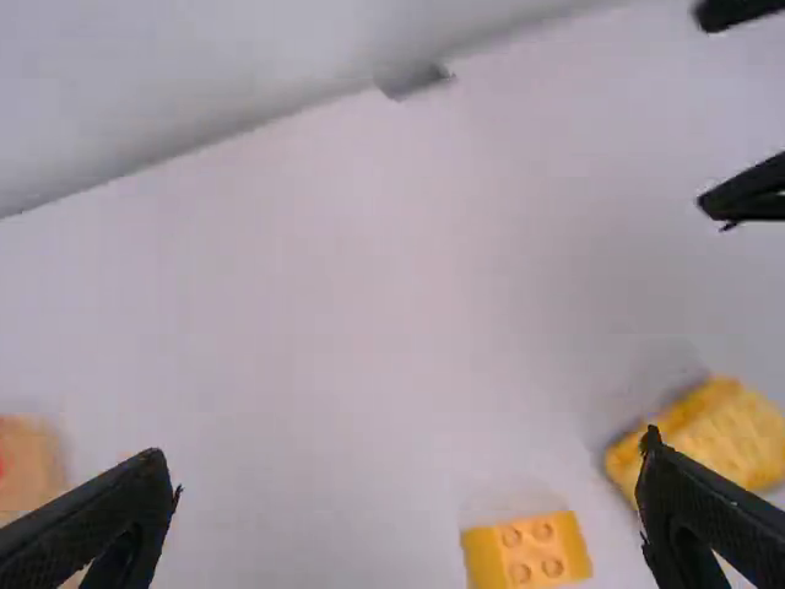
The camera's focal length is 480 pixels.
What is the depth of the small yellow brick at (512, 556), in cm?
25.0
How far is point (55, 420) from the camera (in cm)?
29.6
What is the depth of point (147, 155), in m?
0.419
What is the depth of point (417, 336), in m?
0.319
